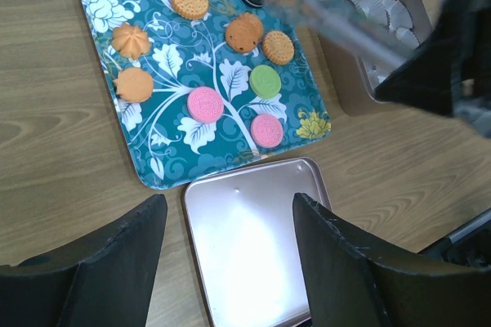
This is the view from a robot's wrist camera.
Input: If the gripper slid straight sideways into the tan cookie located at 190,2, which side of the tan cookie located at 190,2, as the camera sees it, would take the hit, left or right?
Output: right
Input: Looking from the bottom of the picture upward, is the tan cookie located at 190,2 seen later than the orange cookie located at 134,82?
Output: yes
